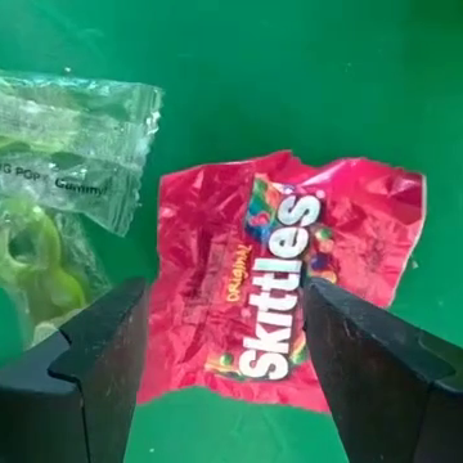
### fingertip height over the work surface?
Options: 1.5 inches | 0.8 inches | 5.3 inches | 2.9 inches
0.8 inches

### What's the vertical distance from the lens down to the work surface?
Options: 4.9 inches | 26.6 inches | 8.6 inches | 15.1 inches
4.9 inches

